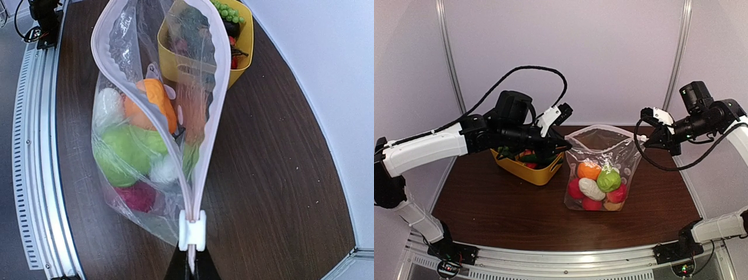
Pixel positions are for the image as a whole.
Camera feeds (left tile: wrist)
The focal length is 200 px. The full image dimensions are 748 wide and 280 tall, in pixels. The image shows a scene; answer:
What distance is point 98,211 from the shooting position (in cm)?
33.9

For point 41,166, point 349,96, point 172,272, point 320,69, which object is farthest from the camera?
point 320,69

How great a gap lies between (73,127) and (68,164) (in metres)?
0.08

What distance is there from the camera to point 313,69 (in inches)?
20.58

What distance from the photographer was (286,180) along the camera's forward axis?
1.433 ft

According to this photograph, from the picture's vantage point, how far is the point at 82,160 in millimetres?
365

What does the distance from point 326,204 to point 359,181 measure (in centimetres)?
14.1

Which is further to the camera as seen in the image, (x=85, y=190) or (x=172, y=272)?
(x=85, y=190)

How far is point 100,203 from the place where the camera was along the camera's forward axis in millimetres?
345

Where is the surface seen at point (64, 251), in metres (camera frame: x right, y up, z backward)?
(-0.247, -0.223, -0.292)

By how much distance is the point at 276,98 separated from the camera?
1.702 feet

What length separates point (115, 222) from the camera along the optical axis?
33.8 cm

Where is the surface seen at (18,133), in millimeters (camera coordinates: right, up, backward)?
(-408, 13, -346)

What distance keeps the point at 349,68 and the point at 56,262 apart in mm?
842

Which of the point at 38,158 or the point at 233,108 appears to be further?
the point at 233,108

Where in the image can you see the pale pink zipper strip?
(193, 201)

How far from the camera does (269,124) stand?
0.48 metres

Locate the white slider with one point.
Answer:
(192,230)

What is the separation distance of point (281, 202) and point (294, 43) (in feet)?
1.69
